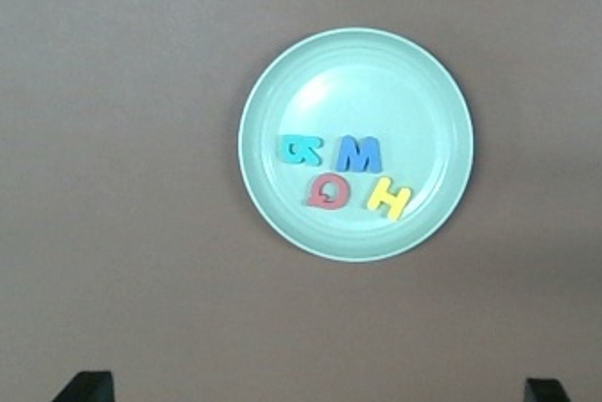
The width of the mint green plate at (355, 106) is 19.9 centimeters.
